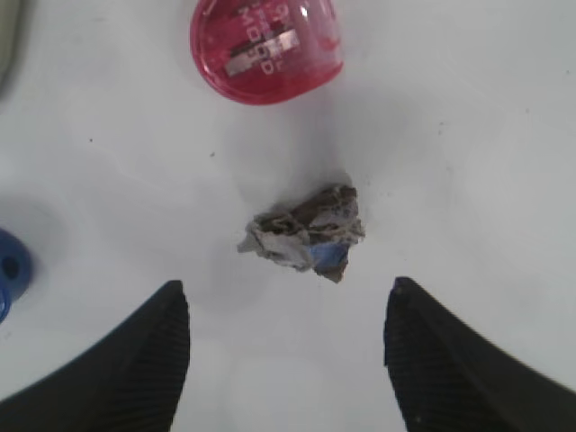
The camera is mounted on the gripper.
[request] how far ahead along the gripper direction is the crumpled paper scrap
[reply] ~1.9 cm
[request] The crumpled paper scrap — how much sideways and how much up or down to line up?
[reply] Right by 0.6 cm; up by 0.7 cm
